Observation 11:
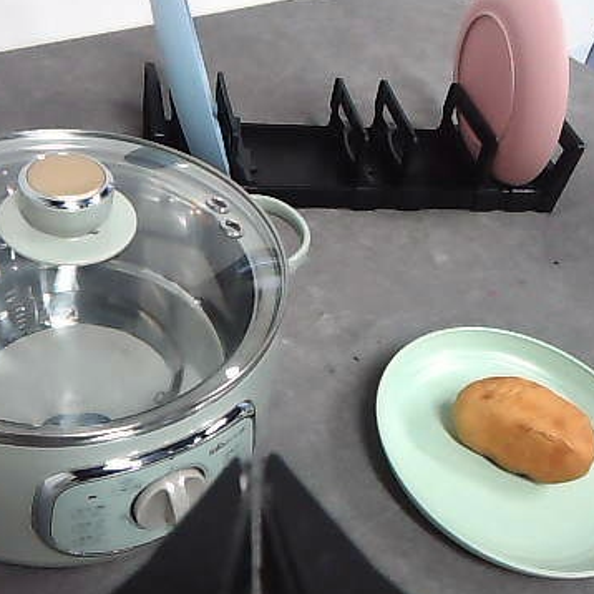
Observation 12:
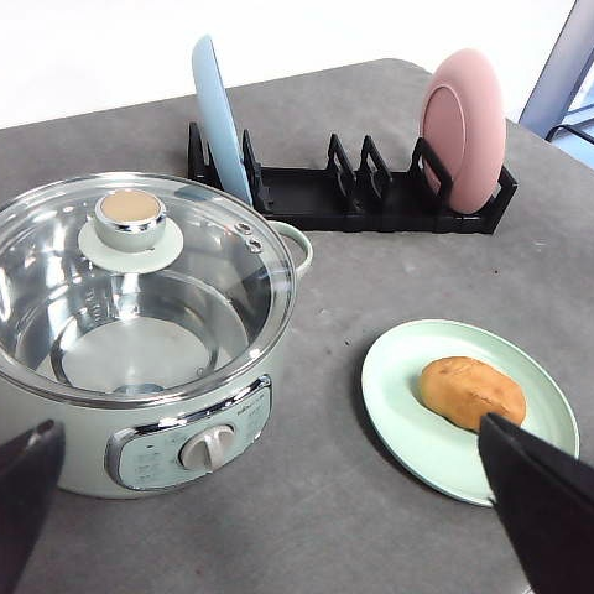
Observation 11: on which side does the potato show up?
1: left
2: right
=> 2
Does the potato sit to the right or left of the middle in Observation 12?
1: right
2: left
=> 1
